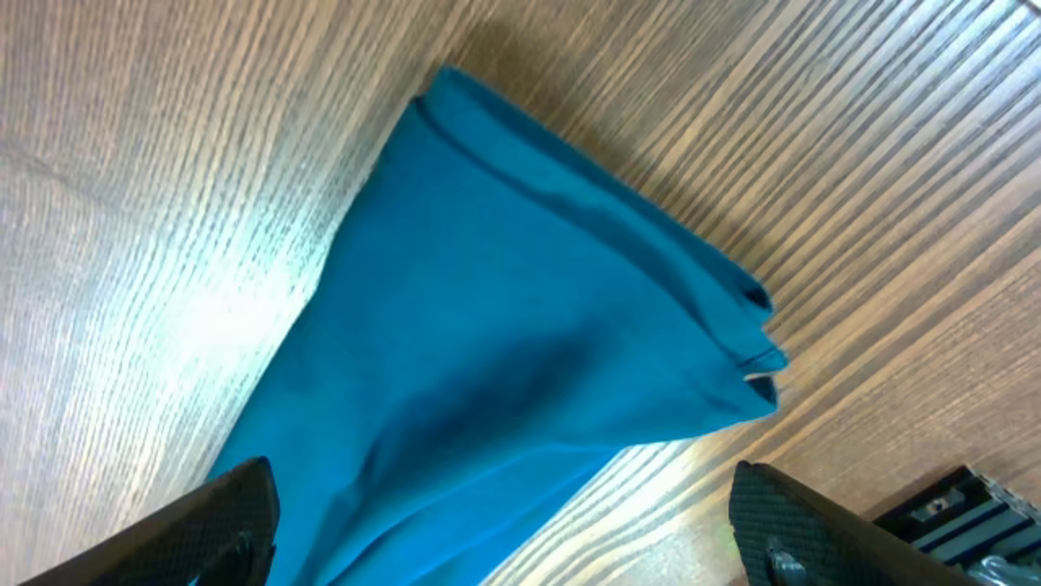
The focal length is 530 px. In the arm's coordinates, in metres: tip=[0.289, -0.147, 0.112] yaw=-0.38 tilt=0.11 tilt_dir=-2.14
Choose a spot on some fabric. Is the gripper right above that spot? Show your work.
Fabric: pixel (526, 336)
Spot straight below the gripper: (524, 227)
Offset right in the picture ~ 0.001 m
Offset up in the picture ~ -0.048 m
Picture right, in the arm's axes = (cos(yaw), sin(yaw)) = (cos(-0.38), sin(-0.38)) = (0.929, -0.371)
Picture up, in the arm's axes = (-sin(yaw), cos(yaw)) = (0.371, 0.929)
Move = offset right * picture right + offset up * picture up = 0.001 * (0.929, -0.371) + (-0.048) * (0.371, 0.929) = (-0.017, -0.045) m
Goal = tip + move = (0.289, -0.147) + (-0.017, -0.045) = (0.272, -0.192) m
Length of the move = sqrt((-0.017)**2 + (-0.045)**2) = 0.048 m
Lined up (within 0.02 m)? 0.048 >= 0.02, so no
